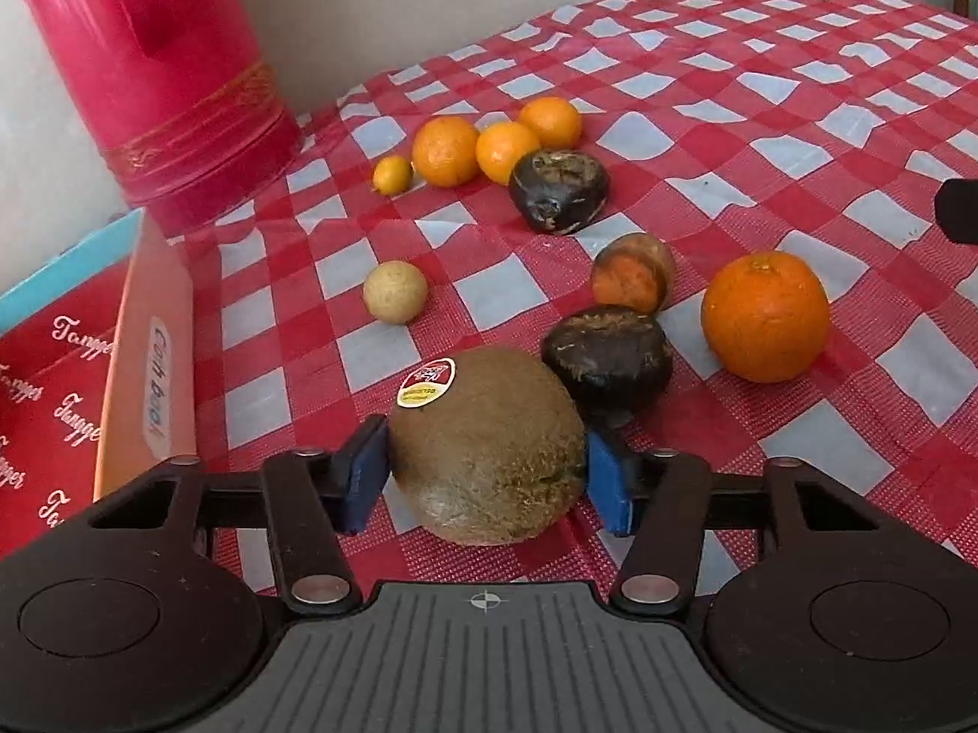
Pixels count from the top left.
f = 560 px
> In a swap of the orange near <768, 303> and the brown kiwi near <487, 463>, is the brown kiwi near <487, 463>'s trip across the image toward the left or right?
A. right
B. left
A
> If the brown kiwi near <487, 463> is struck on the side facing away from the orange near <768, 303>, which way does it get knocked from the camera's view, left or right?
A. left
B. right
B
